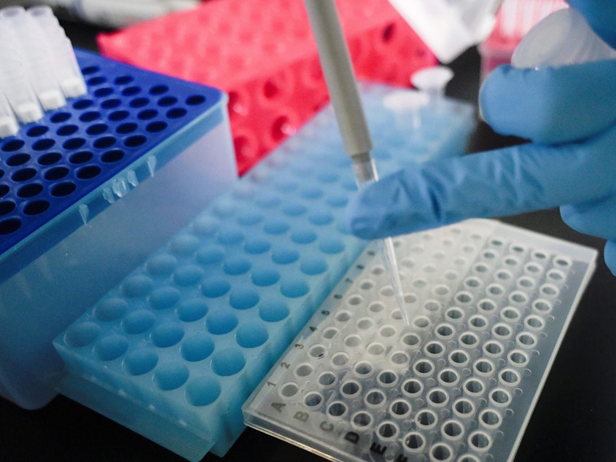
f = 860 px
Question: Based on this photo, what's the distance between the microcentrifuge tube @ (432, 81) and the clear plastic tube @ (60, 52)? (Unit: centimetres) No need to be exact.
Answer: around 16 centimetres

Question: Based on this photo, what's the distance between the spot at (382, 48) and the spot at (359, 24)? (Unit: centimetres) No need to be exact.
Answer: around 2 centimetres

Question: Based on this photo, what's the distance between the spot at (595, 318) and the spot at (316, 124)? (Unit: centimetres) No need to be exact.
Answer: around 15 centimetres

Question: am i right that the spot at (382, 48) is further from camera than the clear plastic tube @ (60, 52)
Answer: yes

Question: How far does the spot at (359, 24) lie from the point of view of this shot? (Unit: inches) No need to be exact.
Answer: around 16 inches

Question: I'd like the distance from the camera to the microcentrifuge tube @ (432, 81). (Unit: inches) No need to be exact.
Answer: around 15 inches

